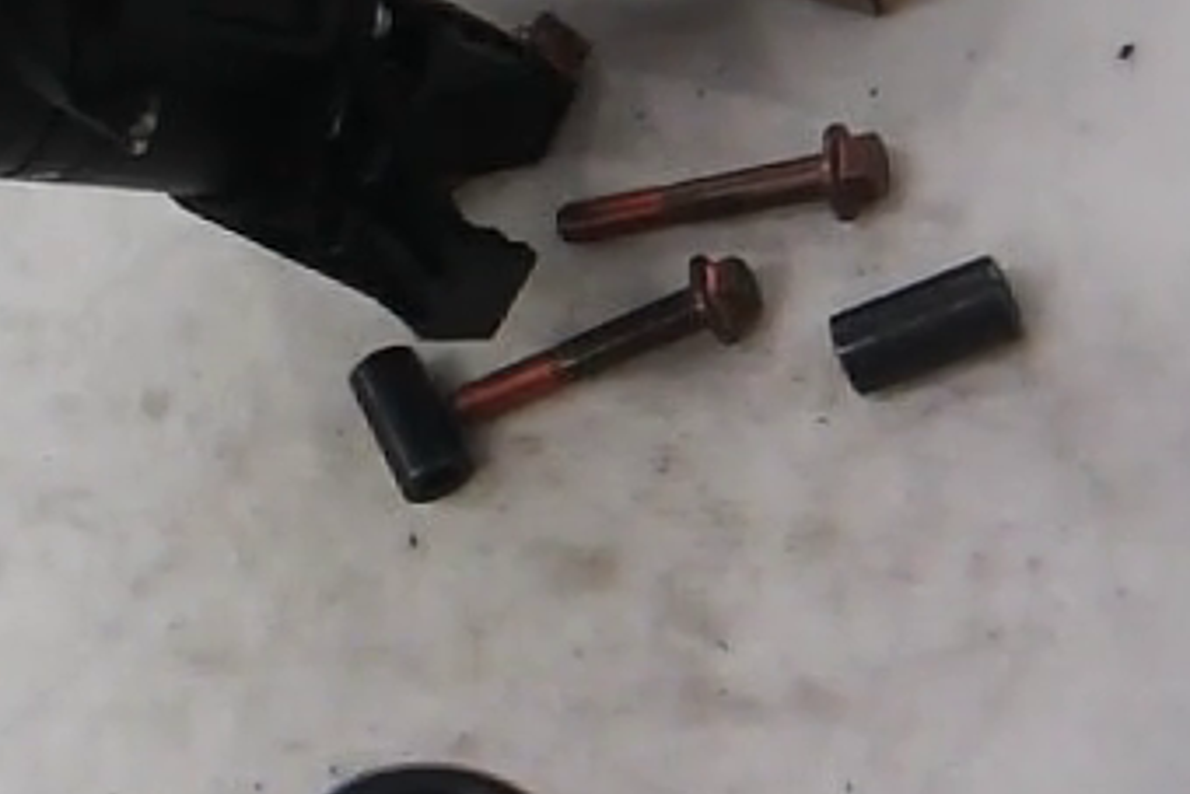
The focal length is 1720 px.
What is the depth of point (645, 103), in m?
0.40
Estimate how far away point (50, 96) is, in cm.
29.5
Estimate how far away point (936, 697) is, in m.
0.34
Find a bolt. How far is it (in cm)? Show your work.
Pixel: (841, 180)
Edges: (618, 193), (890, 168)
Size in the image = √((890 − 618)² + (193 − 168)²) = 273 px
Real size ≈ 6.0 cm
Depth = focal length × real size ÷ size in the image = 1720 × 6.0 ÷ 273 = 37.8 cm
